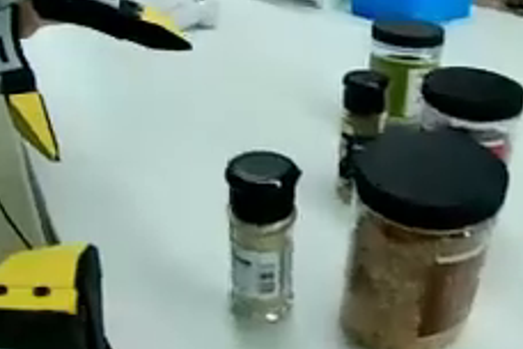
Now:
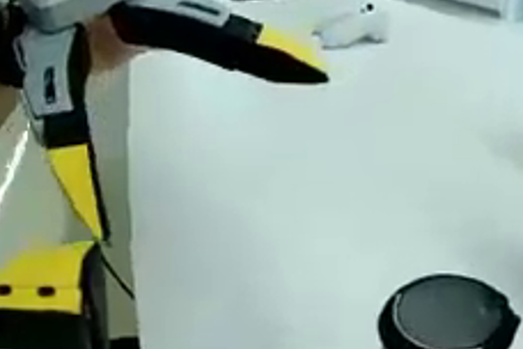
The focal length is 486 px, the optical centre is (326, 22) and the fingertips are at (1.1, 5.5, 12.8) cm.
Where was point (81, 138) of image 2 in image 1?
[24, 91]
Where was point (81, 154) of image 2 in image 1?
[34, 99]
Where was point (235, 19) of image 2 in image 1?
[125, 2]
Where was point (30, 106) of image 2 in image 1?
out of view
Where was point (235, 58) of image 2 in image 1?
[123, 31]
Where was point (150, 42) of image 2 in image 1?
[59, 18]
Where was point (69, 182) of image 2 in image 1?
[32, 120]
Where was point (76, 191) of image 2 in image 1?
[37, 126]
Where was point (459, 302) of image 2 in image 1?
[268, 160]
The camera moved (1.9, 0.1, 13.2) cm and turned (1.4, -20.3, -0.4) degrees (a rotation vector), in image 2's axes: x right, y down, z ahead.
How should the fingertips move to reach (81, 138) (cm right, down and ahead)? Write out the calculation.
In image 1: (24, 91)
Lens distortion: too large to triangulate
Estimated depth: about 20.0 cm
Right of the camera: about -11.4 cm
Down from the camera: about 5.4 cm
From the fingertips = (right, down, depth) - fingertips = (-11.4, 5.4, 20.0) - (1.1, 5.5, 12.8) = (-12.5, -0.1, 7.2) cm
Between the fingers? no
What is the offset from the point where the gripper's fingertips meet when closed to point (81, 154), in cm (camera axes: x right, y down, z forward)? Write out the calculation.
In image 1: (34, 99)
Lens distortion: too large to triangulate
Estimated depth: about 19.4 cm
Right of the camera: about -11.1 cm
Down from the camera: about 6.0 cm
From the fingertips = (right, down, depth) - fingertips = (-11.1, 6.0, 19.4) - (1.1, 5.5, 12.8) = (-12.2, 0.5, 6.6) cm
Between the fingers? no
